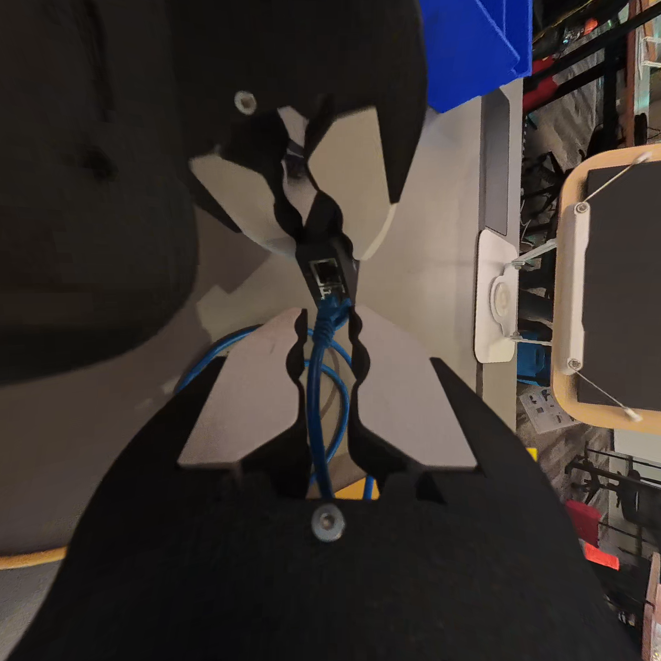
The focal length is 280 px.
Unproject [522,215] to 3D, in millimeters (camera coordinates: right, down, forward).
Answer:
(1629, -976, 2358)

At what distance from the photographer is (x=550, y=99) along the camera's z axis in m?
2.177

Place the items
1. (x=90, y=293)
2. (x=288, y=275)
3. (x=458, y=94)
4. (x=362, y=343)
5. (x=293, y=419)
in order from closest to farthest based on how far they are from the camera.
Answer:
(x=90, y=293) → (x=293, y=419) → (x=362, y=343) → (x=288, y=275) → (x=458, y=94)

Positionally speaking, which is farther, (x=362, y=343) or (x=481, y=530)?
(x=362, y=343)

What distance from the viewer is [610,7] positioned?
87.8cm

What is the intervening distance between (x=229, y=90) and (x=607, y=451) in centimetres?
710.7

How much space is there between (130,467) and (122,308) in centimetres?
4.5

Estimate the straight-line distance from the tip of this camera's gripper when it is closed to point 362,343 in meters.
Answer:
0.047

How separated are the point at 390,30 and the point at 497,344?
21.07 inches

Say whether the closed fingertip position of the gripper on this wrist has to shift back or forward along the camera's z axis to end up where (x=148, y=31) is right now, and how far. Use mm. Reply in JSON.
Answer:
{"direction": "back", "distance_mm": 109}

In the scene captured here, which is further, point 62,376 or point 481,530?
point 62,376

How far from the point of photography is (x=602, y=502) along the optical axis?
13.746ft

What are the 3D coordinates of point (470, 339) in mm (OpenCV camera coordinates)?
(227, 14, 450)

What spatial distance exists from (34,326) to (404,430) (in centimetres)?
7.0

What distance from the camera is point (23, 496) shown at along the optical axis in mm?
148

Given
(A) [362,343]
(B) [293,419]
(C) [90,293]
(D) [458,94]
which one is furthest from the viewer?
(D) [458,94]

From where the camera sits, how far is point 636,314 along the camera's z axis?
1.058ft

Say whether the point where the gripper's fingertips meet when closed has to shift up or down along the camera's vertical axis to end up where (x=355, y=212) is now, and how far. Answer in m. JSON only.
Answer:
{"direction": "up", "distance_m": 0.041}

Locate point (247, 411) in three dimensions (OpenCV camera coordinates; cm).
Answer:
(-2.2, 2.2, 7.4)

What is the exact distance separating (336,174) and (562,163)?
14.018ft

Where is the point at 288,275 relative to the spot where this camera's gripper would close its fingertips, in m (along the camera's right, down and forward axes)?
(-0.036, -0.038, 0.101)

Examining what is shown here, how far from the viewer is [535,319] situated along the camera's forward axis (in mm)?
2002

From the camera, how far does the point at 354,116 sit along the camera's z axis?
0.083m

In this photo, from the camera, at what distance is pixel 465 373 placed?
0.442 meters

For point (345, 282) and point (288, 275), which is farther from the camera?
point (288, 275)

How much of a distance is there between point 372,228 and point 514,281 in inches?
21.18

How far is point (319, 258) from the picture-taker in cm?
13.2
